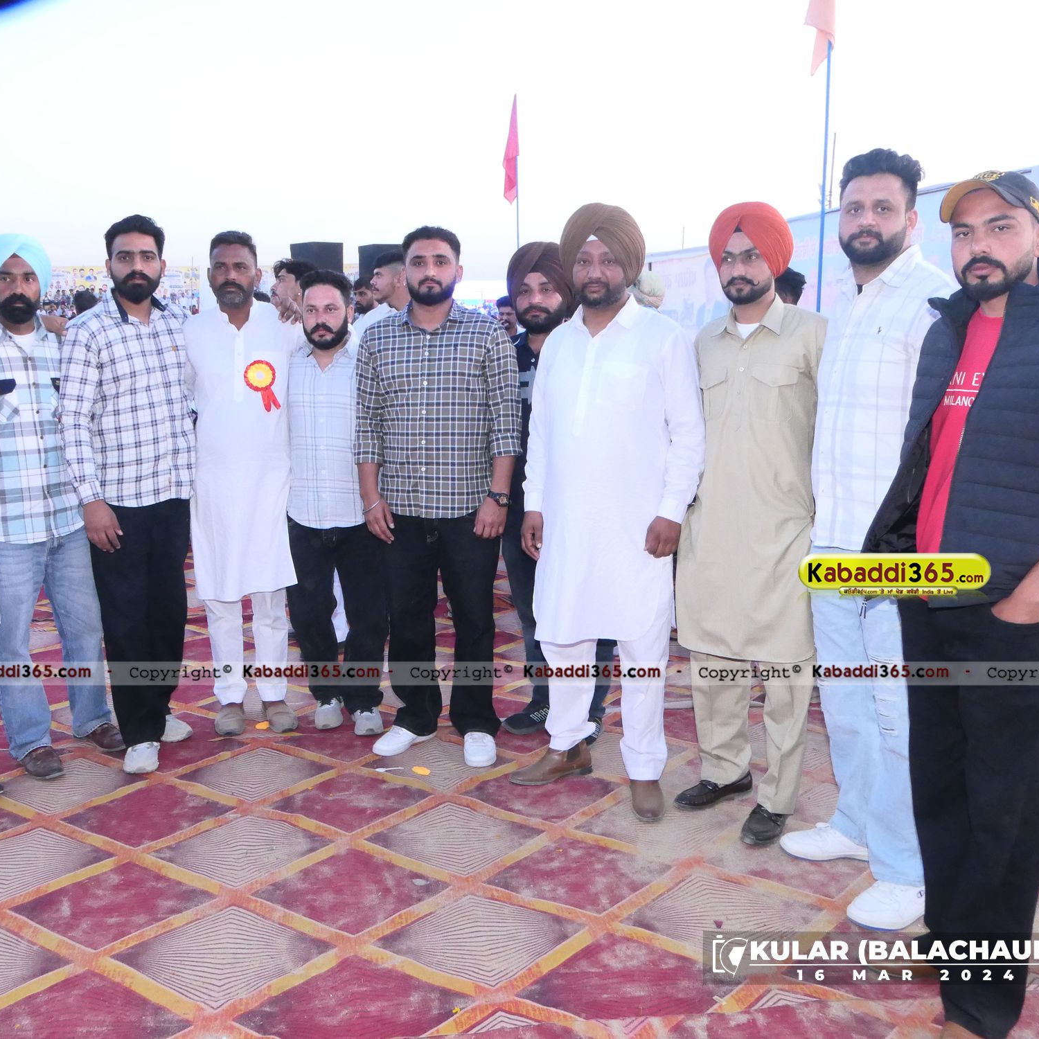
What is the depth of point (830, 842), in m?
2.749
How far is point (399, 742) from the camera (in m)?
3.504
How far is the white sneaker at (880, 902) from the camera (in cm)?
251.3
